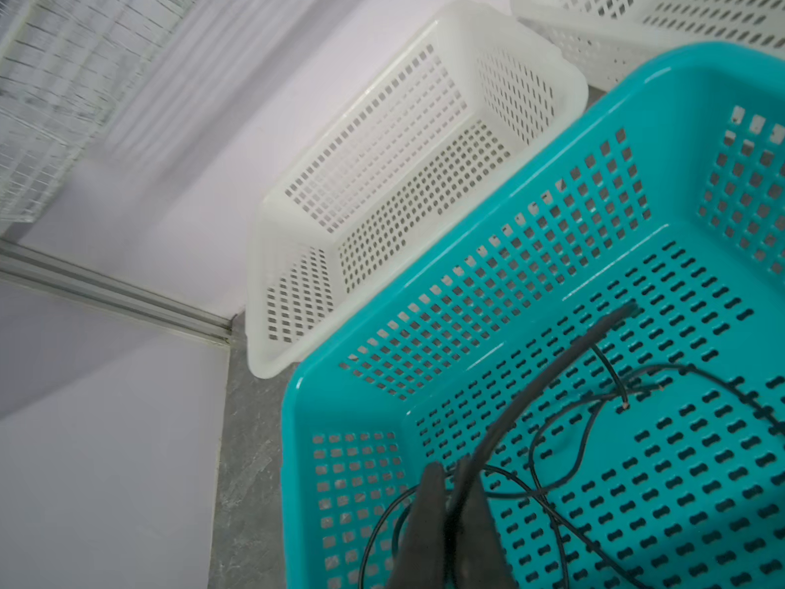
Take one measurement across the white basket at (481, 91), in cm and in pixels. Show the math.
True size ≈ 35.5 cm
Opposite edges: (248, 294), (539, 37)
Size in pixels = √((539 - 248)² + (294 - 37)²) = 388 px
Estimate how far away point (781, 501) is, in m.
0.173
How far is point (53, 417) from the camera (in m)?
0.393
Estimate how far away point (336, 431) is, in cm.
26.8
